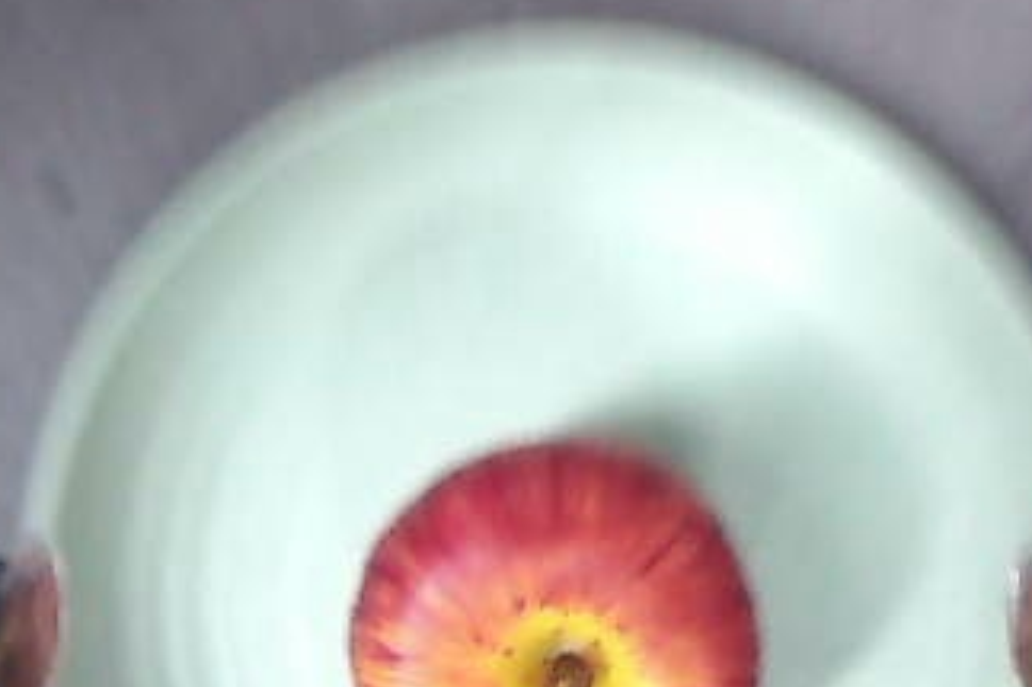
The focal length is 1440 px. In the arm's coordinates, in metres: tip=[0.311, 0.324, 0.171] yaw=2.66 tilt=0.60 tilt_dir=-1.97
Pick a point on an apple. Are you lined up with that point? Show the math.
Apple: pixel (557, 653)
Going straight down, the gripper lands at: (566, 602)
Gap right in the picture: about -0.002 m
Gap up in the picture: about -0.008 m
Picture right, in the arm's axes = (cos(yaw), sin(yaw)) = (cos(2.66), sin(2.66)) = (-0.886, 0.463)
Picture up, in the arm's axes = (-sin(yaw), cos(yaw)) = (-0.463, -0.886)
Move = gap right * picture right + gap up * picture up = -0.002 * (-0.886, 0.463) + (-0.008) * (-0.463, -0.886) = (0.005, 0.006) m
Target = tip + move = (0.311, 0.324) + (0.005, 0.006) = (0.316, 0.330) m
Length of the move = sqrt(0.005^2 + 0.006^2) = 0.008 m
Lined up (within 0.02 m)? 0.008 < 0.02, so yes
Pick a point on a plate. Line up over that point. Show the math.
Plate: pixel (455, 282)
Going straight down, the gripper lands at: (566, 602)
Gap right in the picture: about -0.024 m
Gap up in the picture: about 0.064 m
Picture right, in the arm's axes = (cos(yaw), sin(yaw)) = (cos(2.66), sin(2.66)) = (-0.886, 0.463)
Picture up, in the arm's axes = (-sin(yaw), cos(yaw)) = (-0.463, -0.886)
Move = gap right * picture right + gap up * picture up = -0.024 * (-0.886, 0.463) + 0.064 * (-0.463, -0.886) = (-0.008, -0.068) m
Target = tip + move = (0.311, 0.324) + (-0.008, -0.068) = (0.303, 0.256) m
Length of the move = sqrt((-0.008)^2 + (-0.068)^2) = 0.068 m
Lined up before moving (within 0.02 m)? 0.068 >= 0.02, so no
